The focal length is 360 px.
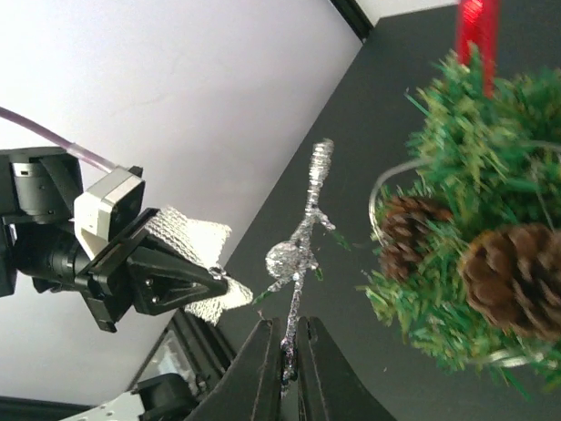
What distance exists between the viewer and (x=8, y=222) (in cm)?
30.2

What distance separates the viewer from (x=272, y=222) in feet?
2.267

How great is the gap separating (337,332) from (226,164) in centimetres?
41.3

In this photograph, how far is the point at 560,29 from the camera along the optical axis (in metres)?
0.454

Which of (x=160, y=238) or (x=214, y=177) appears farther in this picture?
(x=214, y=177)

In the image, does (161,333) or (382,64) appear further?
(161,333)

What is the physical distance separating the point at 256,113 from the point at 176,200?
9.55 inches

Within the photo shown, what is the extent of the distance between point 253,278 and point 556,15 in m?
0.594

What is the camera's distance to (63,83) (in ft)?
1.817

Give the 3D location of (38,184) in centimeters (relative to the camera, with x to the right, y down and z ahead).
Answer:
(-20.5, -2.2, 29.9)

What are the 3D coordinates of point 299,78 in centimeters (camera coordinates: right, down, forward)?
(4.0, -28.3, 76.7)

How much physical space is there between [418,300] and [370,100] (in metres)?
0.545

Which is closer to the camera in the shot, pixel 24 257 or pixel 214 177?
pixel 24 257

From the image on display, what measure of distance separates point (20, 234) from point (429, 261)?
34.0 cm

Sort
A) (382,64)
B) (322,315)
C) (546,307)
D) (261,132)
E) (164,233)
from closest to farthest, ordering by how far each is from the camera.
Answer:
(546,307) → (164,233) → (322,315) → (382,64) → (261,132)

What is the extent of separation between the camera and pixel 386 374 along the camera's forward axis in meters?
0.408

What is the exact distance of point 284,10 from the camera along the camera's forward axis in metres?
0.702

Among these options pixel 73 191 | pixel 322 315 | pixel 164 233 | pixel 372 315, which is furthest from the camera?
pixel 322 315

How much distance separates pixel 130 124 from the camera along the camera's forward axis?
62.2 cm

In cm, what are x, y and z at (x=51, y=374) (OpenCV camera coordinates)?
(-44.9, 32.0, 68.8)

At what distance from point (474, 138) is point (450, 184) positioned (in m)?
0.022

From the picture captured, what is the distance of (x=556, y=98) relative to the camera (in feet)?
0.597

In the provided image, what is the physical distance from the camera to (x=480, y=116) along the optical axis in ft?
0.438
